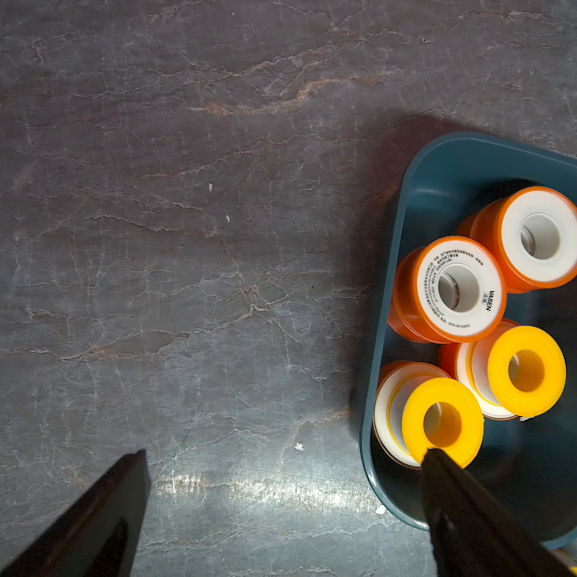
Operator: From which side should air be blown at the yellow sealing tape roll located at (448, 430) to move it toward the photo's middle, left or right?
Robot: Right
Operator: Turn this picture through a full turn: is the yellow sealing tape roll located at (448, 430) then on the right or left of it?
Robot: Right
